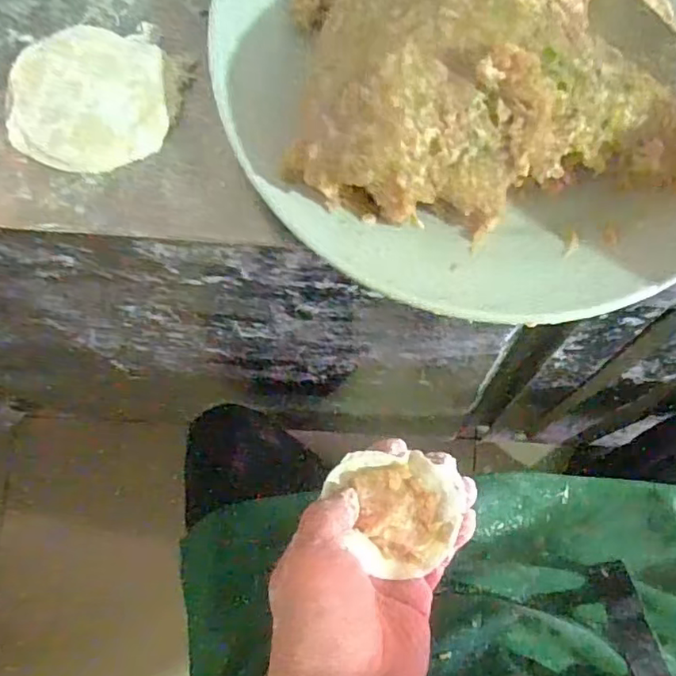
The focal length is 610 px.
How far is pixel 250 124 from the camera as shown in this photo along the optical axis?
32.9cm

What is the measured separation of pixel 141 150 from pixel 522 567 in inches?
15.68

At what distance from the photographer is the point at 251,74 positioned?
337 mm

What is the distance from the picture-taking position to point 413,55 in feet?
0.910

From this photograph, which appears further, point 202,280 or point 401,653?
point 202,280

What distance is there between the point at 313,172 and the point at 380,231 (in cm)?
4.1

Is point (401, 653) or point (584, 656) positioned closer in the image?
point (401, 653)

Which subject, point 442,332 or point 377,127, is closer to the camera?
point 377,127

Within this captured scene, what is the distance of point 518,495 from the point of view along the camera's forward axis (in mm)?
539

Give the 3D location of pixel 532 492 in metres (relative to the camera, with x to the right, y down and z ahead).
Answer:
(0.186, 0.147, 0.541)

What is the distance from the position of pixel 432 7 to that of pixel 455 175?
71mm

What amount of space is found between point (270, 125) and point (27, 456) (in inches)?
40.18

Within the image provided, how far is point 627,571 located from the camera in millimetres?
448

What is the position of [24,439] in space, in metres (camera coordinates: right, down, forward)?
(-0.531, 0.190, 1.150)

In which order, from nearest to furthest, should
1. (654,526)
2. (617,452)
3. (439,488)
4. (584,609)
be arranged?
1. (439,488)
2. (584,609)
3. (654,526)
4. (617,452)

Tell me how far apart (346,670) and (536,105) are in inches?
10.06

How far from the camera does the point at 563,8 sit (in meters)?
0.287

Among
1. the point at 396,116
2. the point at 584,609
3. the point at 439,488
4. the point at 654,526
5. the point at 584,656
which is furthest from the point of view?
the point at 654,526

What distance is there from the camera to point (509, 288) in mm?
296

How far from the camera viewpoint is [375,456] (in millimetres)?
334

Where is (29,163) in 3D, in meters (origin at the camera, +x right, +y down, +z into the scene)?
(-0.152, -0.083, 0.362)

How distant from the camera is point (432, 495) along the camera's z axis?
33.0 centimetres

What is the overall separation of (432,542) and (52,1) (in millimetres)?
357
